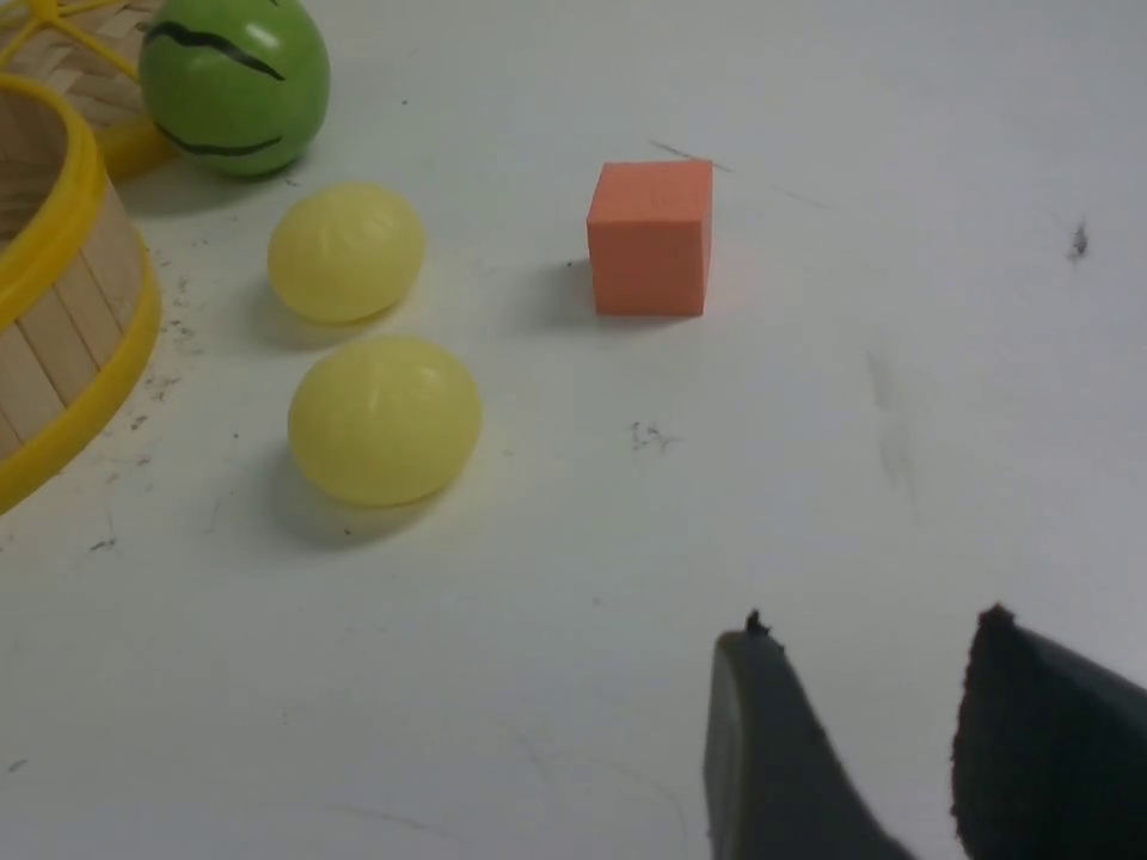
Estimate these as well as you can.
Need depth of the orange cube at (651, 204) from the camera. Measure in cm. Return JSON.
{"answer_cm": 32.1}
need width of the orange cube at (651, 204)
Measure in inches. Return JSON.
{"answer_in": 1.4}
